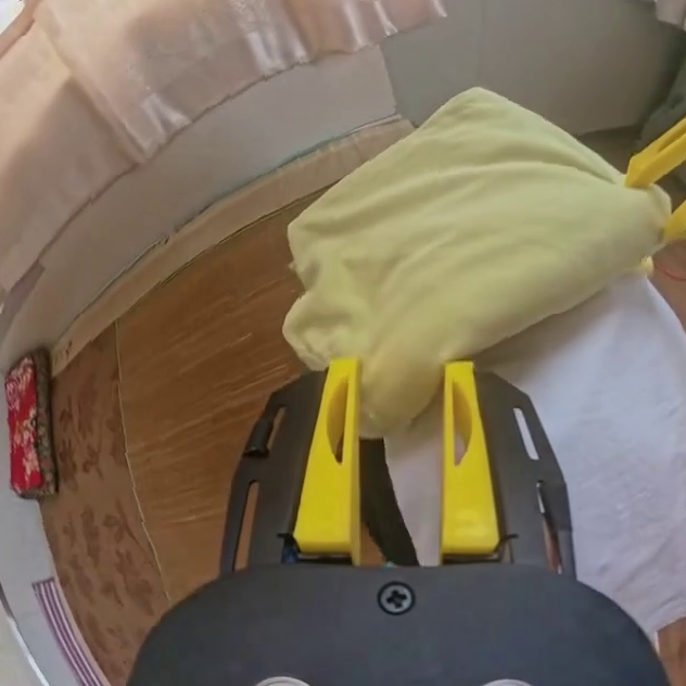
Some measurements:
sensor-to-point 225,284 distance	0.75 metres
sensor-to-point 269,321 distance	0.68 metres
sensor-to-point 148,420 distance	0.74 metres
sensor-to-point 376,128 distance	0.70 metres
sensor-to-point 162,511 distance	0.66 metres
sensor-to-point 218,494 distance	0.62 metres
